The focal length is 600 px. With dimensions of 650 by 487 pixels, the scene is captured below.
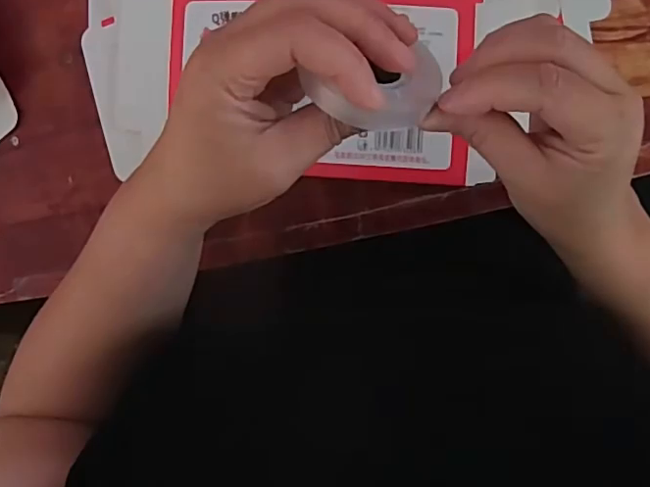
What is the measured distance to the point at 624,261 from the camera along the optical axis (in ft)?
0.871

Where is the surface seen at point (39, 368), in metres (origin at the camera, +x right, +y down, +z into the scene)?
(-0.158, 0.073, 0.305)

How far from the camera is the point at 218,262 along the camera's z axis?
16.84 inches

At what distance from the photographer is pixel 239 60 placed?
0.695 feet

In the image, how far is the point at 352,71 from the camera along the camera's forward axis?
8.23 inches

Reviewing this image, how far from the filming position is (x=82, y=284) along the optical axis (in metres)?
0.293

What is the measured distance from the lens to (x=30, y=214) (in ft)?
1.432

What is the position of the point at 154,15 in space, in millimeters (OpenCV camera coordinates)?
(-118, -157, 384)

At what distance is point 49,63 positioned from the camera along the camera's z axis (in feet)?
1.340

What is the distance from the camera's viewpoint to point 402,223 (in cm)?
41.6

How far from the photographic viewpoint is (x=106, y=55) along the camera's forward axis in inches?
15.66
